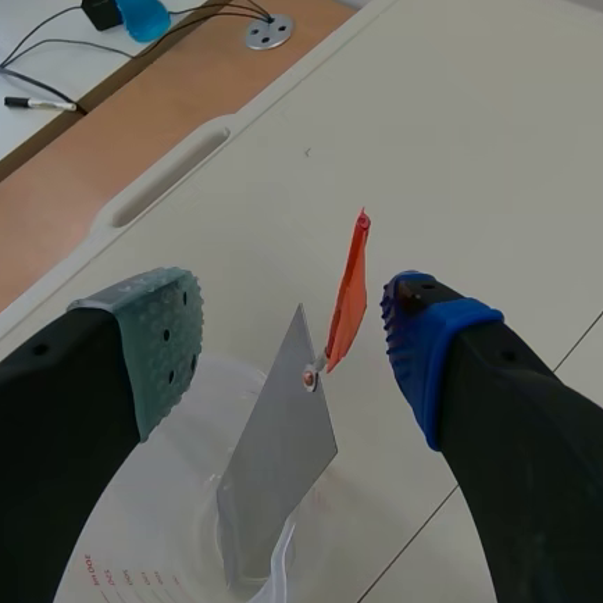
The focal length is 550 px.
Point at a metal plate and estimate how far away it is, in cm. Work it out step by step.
Pixel: (261, 36)
Endpoints: (246, 40), (293, 24)
Apparent size = √((293 - 246)² + (40 - 24)²) = 50 px
True size ≈ 7.3 cm
Distance = focal length × true size / apparent size = 550 × 7.3 / 50 = 80.3 cm
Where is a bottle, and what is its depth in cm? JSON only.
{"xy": [145, 15], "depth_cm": 81.9}
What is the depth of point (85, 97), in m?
0.795
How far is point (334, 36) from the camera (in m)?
0.406
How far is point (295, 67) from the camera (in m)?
0.397
